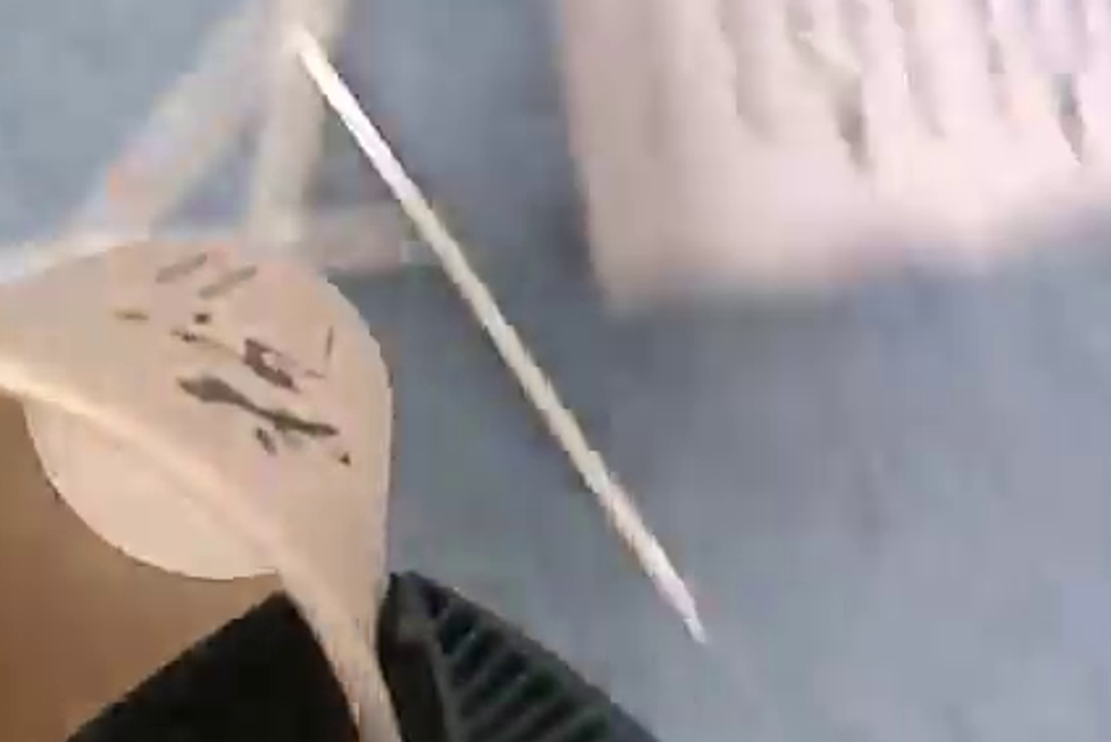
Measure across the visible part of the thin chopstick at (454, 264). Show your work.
Actual size ≈ 19.7 cm
Edges: (299, 35), (706, 636)
Apparent size = √((706 - 299)² + (636 - 35)²) = 726 px
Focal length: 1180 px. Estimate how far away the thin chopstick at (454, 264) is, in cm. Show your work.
Depth = focal length × actual size / apparent size = 1180 × 19.7 / 726 = 32.0 cm
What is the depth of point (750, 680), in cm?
33.3
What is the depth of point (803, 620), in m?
0.34
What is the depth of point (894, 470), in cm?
35.3
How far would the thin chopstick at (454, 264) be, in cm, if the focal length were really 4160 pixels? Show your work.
Depth = focal length × actual size / apparent size = 4160 × 19.7 / 726 = 112.9 cm
